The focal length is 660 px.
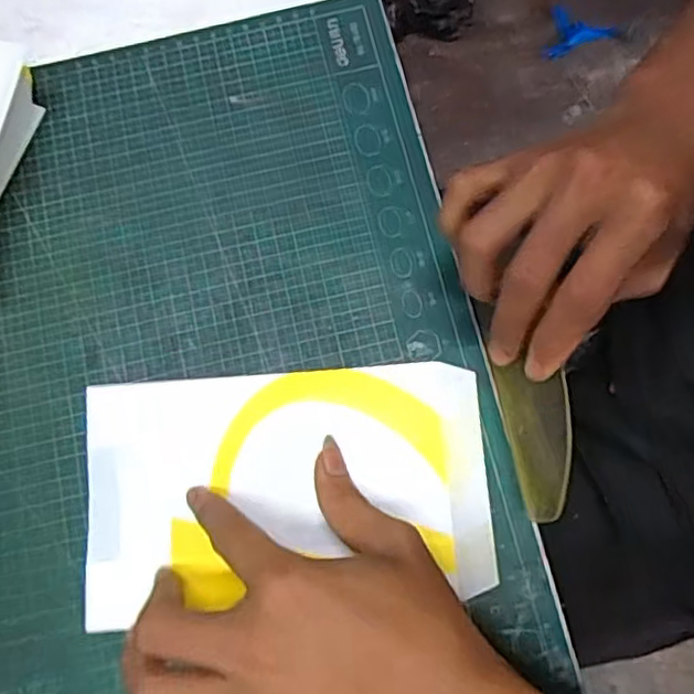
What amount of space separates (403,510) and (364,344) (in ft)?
0.280

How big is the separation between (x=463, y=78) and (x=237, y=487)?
1061mm

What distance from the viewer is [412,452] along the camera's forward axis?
0.331 meters

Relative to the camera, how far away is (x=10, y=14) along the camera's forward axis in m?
0.409

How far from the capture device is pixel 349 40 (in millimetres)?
383

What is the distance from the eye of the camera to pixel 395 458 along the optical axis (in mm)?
330

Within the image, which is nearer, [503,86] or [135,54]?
[135,54]

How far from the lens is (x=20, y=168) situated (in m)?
0.378

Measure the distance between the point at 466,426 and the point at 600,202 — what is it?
12.8 cm

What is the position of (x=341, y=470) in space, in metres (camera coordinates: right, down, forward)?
(-0.003, 0.059, 0.317)

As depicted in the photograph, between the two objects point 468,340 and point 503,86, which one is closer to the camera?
point 468,340

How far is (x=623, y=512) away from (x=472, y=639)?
0.205 metres

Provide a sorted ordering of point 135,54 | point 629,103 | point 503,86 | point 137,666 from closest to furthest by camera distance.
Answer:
point 137,666 → point 629,103 → point 135,54 → point 503,86

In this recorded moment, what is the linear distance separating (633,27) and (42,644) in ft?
4.267

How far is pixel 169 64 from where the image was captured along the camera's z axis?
0.388m

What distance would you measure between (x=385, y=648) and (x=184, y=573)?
12.3cm

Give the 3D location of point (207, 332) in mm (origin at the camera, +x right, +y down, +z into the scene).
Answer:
(-73, -8, 346)

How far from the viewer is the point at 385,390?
33.5 centimetres

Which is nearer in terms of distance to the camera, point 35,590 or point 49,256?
point 35,590

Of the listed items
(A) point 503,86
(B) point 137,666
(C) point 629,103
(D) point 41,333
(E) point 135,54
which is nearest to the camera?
(B) point 137,666

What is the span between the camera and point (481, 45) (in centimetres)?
120.4

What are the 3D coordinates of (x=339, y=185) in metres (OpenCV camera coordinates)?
(-0.004, -0.089, 0.363)

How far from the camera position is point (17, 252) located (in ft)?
1.195
